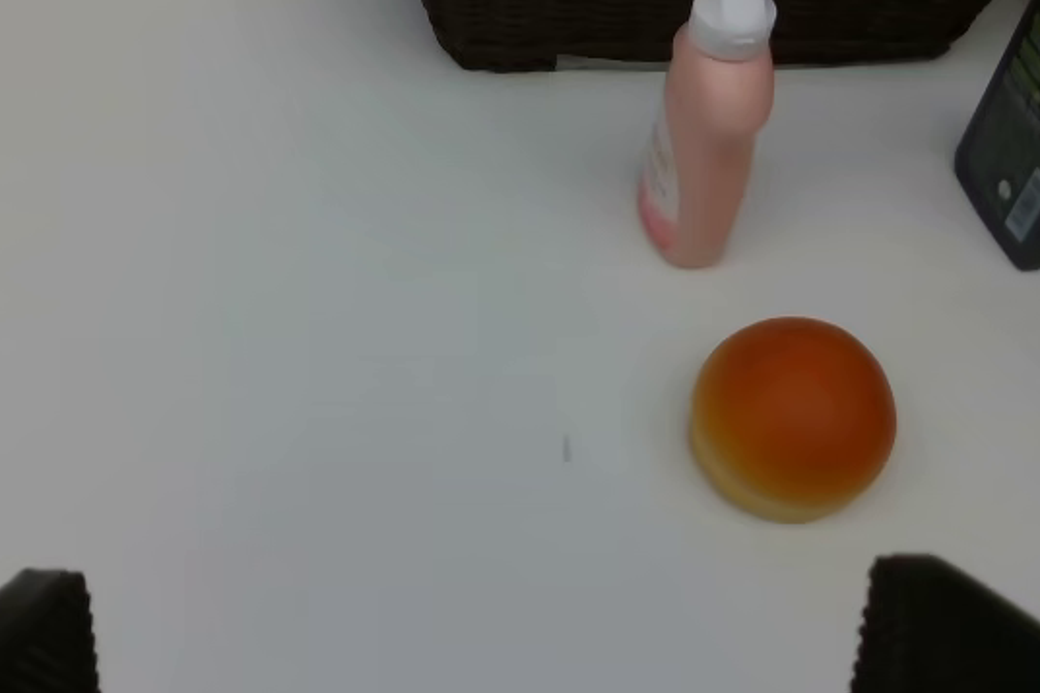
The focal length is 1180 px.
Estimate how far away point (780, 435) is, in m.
0.39
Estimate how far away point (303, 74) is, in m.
0.54
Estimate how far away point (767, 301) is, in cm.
47.1
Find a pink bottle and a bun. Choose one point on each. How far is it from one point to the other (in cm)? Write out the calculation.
Pink bottle: pixel (705, 132), depth ≈ 42.0 cm
Bun: pixel (792, 420), depth ≈ 38.5 cm
Difference across the image ≈ 10.0 cm
Depth difference = 42.0 − 38.5 = 3.5 cm
Distance = √(difference across the image² + depth difference²) = √(10.0² + 3.5²) = 10.6 cm
